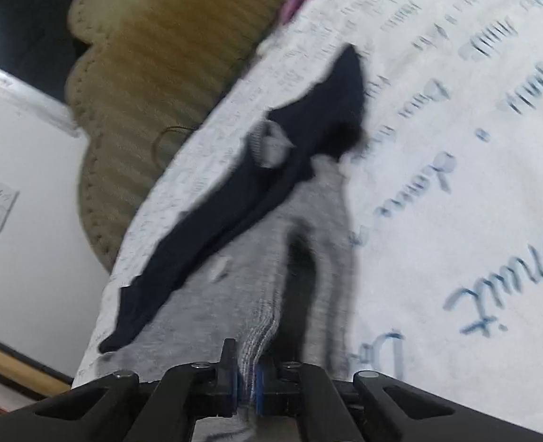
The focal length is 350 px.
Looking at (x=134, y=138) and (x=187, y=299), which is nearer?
(x=187, y=299)

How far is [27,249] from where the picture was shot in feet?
3.370

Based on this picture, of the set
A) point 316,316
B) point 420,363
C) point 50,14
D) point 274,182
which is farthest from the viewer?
point 50,14

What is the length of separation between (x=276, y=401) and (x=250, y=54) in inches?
57.88

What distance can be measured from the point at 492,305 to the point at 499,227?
0.095ft

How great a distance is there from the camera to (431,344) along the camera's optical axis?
0.109 metres

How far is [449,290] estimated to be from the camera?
0.114 meters

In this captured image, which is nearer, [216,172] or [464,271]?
[464,271]

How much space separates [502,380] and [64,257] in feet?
4.200

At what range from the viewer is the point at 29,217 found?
103.6 centimetres

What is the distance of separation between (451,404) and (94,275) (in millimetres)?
1261

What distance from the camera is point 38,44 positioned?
1.080 meters

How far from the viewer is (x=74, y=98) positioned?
1.066 metres

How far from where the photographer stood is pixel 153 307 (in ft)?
1.266

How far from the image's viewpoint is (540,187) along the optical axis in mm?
100

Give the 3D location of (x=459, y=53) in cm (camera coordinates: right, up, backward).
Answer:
(11.6, 10.5, -17.8)

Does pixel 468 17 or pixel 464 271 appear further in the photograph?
pixel 468 17

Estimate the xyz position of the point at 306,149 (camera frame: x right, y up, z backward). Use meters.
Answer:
(0.025, 0.051, -0.251)

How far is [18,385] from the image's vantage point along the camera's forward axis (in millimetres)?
808

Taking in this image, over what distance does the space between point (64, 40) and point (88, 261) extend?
0.913 m

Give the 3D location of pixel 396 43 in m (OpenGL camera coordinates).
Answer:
(0.102, 0.145, -0.250)

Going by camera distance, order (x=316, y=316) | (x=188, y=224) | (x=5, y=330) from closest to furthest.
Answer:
(x=316, y=316)
(x=188, y=224)
(x=5, y=330)

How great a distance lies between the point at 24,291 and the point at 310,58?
3.845 ft
